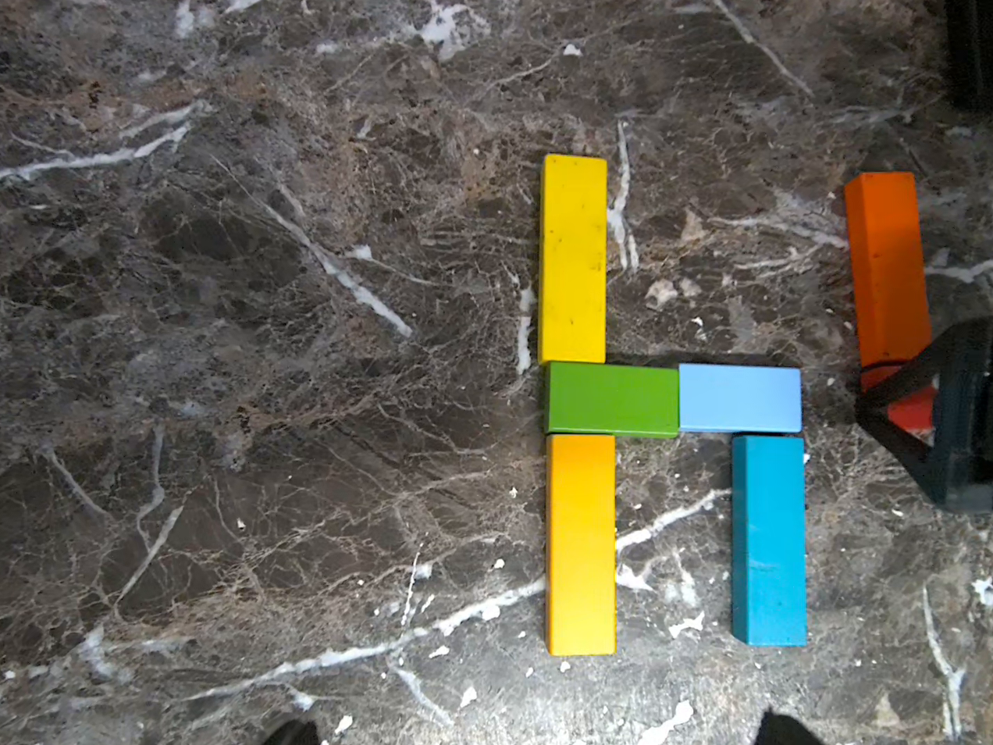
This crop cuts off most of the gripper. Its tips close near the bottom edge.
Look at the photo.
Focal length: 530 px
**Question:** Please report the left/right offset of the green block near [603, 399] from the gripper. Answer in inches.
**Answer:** Right by 1.3 inches.

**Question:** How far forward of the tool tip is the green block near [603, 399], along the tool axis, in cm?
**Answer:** About 15.7 centimeters.

